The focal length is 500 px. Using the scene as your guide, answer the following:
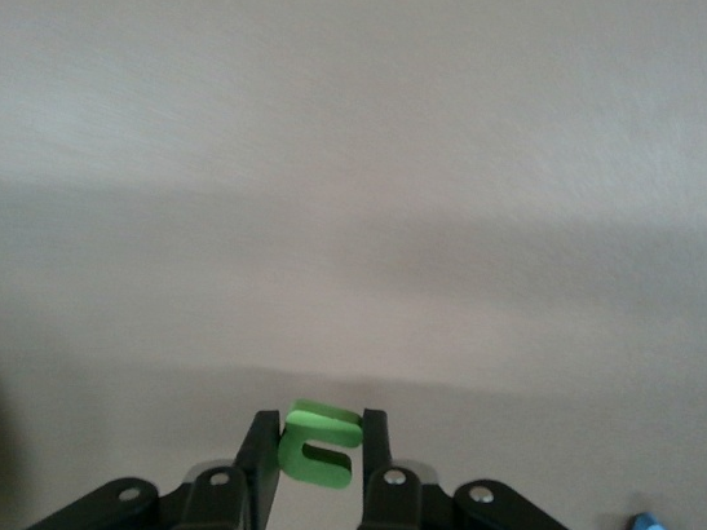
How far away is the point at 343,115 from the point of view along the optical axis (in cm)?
18.0

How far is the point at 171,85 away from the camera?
0.181m

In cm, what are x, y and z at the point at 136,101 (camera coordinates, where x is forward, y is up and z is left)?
(18.2, 6.0, 7.9)

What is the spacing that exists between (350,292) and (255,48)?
0.310 ft

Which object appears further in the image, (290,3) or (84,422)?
(84,422)

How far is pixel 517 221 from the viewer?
0.184m

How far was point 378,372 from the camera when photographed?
0.194m

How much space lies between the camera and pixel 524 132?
7.05 inches

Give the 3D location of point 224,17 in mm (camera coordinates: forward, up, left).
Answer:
(176, 88, 46)

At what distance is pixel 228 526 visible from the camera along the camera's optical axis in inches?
3.64

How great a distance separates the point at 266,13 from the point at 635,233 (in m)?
0.154

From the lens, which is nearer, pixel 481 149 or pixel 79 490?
pixel 481 149

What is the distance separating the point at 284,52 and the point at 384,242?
7.7 cm

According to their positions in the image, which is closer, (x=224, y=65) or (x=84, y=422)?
(x=224, y=65)

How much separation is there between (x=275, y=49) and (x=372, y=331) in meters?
0.109

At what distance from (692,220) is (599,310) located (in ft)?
0.151

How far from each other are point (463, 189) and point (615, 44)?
7.2 cm

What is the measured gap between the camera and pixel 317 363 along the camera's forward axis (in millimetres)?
194

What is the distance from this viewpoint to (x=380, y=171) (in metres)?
0.183

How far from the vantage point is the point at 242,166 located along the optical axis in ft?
0.604

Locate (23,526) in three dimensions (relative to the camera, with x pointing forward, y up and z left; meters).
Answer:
(0.206, -0.109, 0.138)
